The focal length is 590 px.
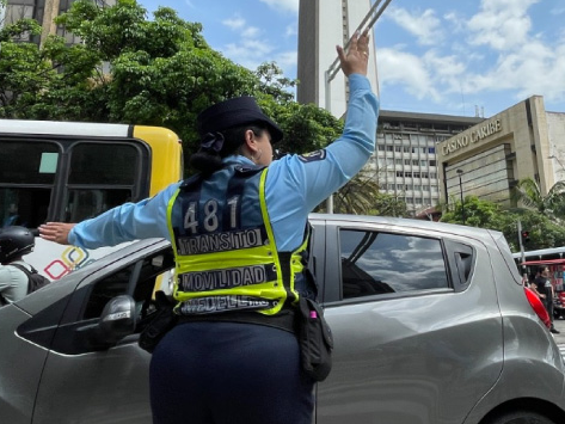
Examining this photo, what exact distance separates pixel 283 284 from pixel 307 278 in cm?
23

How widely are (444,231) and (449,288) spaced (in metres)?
0.33

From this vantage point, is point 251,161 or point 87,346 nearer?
point 251,161

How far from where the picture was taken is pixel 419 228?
302 centimetres

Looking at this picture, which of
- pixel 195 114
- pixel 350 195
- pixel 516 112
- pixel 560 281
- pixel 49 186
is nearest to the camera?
pixel 49 186

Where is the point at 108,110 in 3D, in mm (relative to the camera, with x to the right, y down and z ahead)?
(-4222, -2480, 14710)

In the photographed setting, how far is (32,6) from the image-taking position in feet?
103

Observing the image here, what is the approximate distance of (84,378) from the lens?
8.06 ft

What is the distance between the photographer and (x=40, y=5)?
3143 centimetres

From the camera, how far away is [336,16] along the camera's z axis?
69197mm

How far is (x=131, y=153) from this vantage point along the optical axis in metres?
6.44

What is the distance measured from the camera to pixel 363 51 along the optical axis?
2171mm

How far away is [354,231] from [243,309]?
4.14ft

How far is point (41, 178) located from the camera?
6174 mm

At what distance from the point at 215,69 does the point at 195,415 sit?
13.0 m

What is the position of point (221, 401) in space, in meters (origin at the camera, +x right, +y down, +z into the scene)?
(-0.16, 0.52, 1.60)

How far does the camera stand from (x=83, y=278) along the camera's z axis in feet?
8.79

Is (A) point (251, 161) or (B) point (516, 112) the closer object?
(A) point (251, 161)

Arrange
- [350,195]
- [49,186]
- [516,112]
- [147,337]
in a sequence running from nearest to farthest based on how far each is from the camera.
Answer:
[147,337] < [49,186] < [350,195] < [516,112]

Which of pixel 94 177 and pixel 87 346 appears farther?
pixel 94 177

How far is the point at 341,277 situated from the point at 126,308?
104cm

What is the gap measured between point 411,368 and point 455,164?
77.5 meters

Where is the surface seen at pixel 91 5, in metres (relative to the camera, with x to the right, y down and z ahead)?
(-5.13, -5.61, 16.37)
